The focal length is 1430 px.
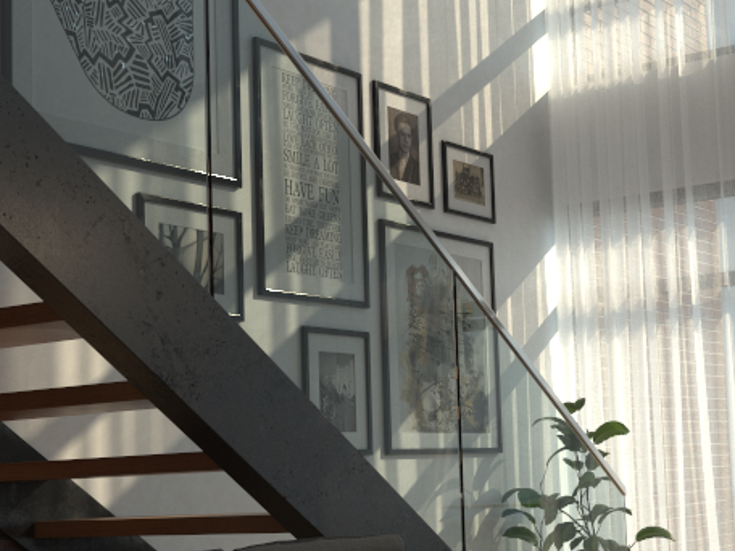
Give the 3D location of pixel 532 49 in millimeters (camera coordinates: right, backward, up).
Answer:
(839, -7253, 1150)

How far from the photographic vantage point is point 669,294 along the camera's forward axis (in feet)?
21.7

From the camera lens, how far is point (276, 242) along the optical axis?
3.77 metres

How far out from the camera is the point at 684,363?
21.5ft

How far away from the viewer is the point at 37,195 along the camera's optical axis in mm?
3122

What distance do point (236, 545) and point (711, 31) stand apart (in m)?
3.39

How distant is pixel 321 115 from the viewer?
3978mm

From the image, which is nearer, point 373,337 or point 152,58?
point 152,58

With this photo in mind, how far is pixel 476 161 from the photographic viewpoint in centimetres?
669

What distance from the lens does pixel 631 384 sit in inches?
266

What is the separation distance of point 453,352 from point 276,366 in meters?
0.86

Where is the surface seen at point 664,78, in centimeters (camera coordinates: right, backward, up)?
(142, -674, 94)

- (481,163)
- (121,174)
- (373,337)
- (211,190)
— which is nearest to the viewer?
(121,174)

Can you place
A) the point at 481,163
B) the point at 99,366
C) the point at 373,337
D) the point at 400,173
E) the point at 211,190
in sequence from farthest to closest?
1. the point at 481,163
2. the point at 400,173
3. the point at 99,366
4. the point at 373,337
5. the point at 211,190

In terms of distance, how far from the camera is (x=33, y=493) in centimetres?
451

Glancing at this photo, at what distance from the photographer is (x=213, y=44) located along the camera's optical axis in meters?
3.67

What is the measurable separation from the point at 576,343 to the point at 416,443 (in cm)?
301

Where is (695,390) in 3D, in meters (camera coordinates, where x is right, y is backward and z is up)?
(1.55, -6.63, -0.54)

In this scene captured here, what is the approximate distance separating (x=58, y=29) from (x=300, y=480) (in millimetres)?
1243

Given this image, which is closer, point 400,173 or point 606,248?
point 400,173

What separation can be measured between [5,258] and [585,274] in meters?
4.20

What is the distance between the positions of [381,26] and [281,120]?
2502 millimetres

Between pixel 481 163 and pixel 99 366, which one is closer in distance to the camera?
pixel 99 366
